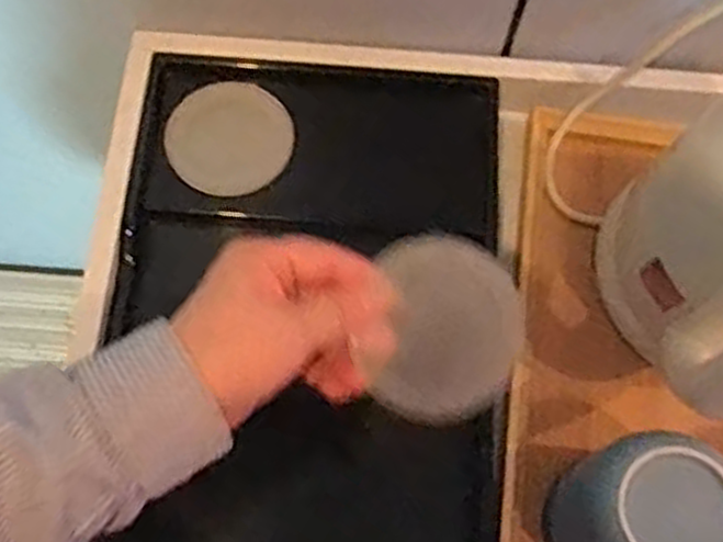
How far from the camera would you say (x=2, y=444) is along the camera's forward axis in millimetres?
325

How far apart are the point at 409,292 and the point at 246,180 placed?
18.3cm

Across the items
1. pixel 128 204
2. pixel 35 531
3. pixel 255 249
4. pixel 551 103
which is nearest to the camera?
pixel 35 531

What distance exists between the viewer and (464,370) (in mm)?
381

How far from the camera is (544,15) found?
51.9cm

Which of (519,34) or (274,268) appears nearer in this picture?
(274,268)

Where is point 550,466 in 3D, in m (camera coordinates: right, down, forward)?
(0.105, 0.109, 0.479)

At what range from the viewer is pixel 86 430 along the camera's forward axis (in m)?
0.327

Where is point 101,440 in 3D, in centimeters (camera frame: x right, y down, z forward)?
(-10.0, 6.5, 32.7)

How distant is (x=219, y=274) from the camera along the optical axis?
36.3cm

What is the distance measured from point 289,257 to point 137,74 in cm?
22.1

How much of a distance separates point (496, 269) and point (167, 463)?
0.530 feet

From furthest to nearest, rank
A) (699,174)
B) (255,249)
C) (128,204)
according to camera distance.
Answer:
(128,204)
(699,174)
(255,249)

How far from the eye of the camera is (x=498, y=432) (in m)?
0.481

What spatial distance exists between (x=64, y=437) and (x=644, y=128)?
0.392m

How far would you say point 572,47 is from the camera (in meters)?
0.541

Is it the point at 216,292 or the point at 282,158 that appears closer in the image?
the point at 216,292

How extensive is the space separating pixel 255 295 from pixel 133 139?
0.688 ft

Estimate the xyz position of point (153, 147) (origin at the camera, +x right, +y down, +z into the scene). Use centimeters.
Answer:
(-12.8, -7.6, 52.5)

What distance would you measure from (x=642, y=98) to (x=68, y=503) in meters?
0.405

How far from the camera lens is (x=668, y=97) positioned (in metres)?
0.532

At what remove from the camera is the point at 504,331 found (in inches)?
14.88

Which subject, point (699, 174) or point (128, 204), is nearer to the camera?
point (699, 174)
